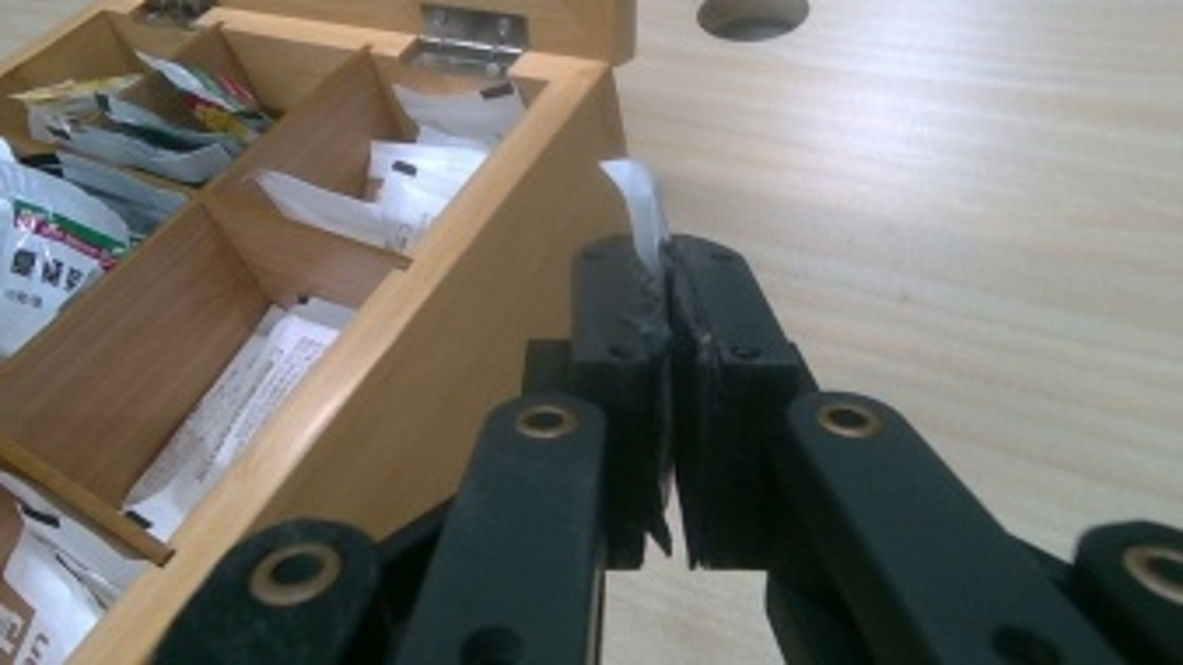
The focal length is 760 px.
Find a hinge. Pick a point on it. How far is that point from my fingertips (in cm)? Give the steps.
Where the fingertips would meet: pixel (640, 289), depth ~ 11.2 cm
Hinge: pixel (470, 43), depth ~ 22.3 cm
Forward = object depth - fingertip depth = 22.3 - 11.2 = 11.1 cm
Right of the fingertips ~ -4.1 cm
Down from the fingertips ~ -6.6 cm
Total distance = sqrt(forward**2 + right**2 + down**2) = sqrt(11.1**2 + (-4.1)**2 + (-6.6)**2) = 13.5 cm
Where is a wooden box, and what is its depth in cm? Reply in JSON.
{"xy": [309, 26], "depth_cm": 24.9}
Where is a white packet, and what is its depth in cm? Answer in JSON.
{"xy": [47, 232], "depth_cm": 20.6}
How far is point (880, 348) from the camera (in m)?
0.216
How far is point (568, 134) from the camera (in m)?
0.192
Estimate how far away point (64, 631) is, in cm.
15.6
